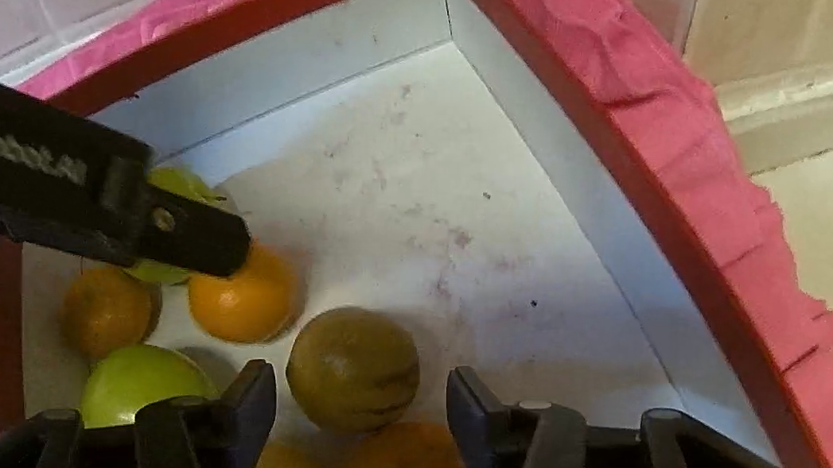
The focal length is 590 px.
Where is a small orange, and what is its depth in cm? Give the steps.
Position in the image: (247, 307)
Edges: (199, 325), (294, 272)
Span in pixels = sqrt((294 - 199)^2 + (325 - 272)^2) = 109 px
Real span: about 3.9 cm
Depth = focal length * real span / span in pixels = 590 * 3.9 / 109 = 21.1 cm
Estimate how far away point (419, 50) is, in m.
0.28
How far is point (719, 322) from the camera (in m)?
0.14
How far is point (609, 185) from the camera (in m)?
0.18
